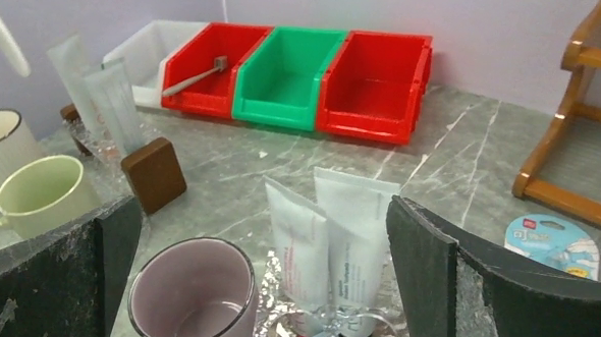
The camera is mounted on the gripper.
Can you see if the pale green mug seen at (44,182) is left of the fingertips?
Yes.
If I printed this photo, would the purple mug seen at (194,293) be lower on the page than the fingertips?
Yes.
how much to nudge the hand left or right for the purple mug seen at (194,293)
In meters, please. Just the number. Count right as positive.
-0.065
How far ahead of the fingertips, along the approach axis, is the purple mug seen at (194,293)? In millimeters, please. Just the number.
66
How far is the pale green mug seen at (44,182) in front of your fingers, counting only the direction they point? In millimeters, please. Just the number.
203
